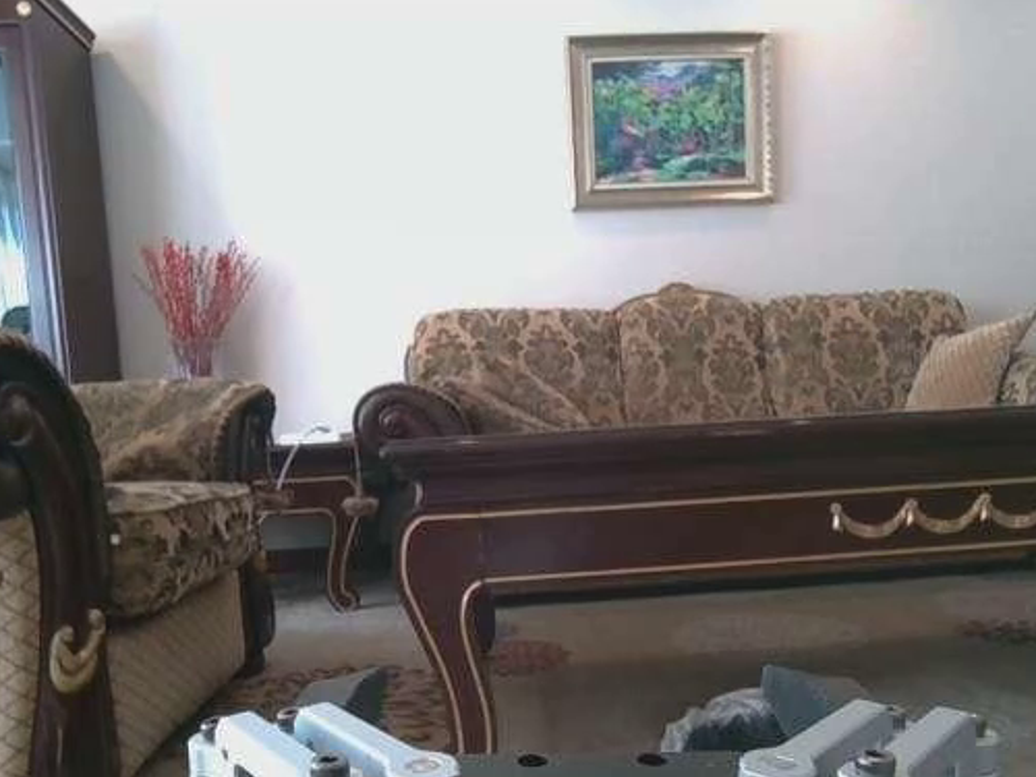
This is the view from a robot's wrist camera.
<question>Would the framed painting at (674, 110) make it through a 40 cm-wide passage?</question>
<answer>no</answer>
